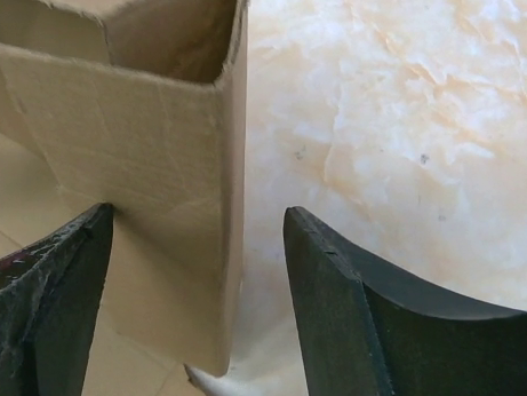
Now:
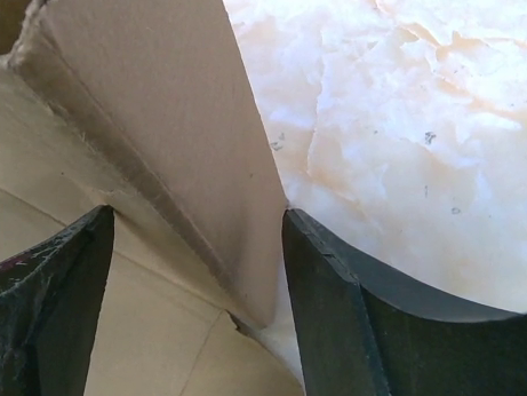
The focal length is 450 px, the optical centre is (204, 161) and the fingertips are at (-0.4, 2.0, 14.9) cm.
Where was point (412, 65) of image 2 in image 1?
[413, 99]
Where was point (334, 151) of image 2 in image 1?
[347, 163]
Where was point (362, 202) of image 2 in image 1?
[369, 206]
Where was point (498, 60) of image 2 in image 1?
[482, 101]
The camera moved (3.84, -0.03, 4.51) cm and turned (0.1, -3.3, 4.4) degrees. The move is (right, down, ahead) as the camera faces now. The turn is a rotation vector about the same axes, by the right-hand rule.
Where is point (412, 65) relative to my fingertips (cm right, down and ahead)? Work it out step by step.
Match in image 1: (413, 99)
Lens distortion: small
Corrected for the turn = (413, 99) rotated by (-0.1, 3.3, -4.4) degrees = (440, 81)
Disparity in x = 440 - 412 = 28 px
Pixels from centre = 440 - 204 = 236 px
Depth = (focal length × move right - pixels from centre × move ahead) / disparity = (450 × 3.84 - 236 × 4.51) / 28 = (1728 - 1064.36) / 28 = 663.64 / 28 = 23.7 cm
Right of the camera = (x - centre x) × depth / focal length = (412 - 204) × 23.7 / 450 = 11.0 cm
Down from the camera = (y - centre y) × depth / focal length = (65 - 161) × 23.7 / 450 = -5.1 cm
From the fingertips = (right, down, depth) - fingertips = (11.0, -5.1, 23.7) - (-0.4, 2.0, 14.9) = (11.4, -7.1, 8.8) cm
Would the fingertips close on that exact spot? no
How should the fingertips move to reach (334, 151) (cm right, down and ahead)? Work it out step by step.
Match in image 1: (347, 163)
Lens distortion: small
Corrected for the turn = (347, 163) rotated by (-0.1, 3.3, -4.4) degrees = (376, 152)
Disparity in x = 376 - 334 = 42 px
Pixels from centre = 376 - 204 = 172 px
Depth = (focal length × move right - pixels from centre × move ahead) / disparity = (450 × 3.84 - 172 × 4.51) / 42 = (1728 - 775.72) / 42 = 952.28 / 42 = 22.7 cm
Right of the camera = (x - centre x) × depth / focal length = (334 - 204) × 22.7 / 450 = 6.6 cm
Down from the camera = (y - centre y) × depth / focal length = (151 - 161) × 22.7 / 450 = -0.5 cm
From the fingertips = (right, down, depth) - fingertips = (6.6, -0.5, 22.7) - (-0.4, 2.0, 14.9) = (7.0, -2.5, 7.8) cm
Would the fingertips close on that exact spot? no
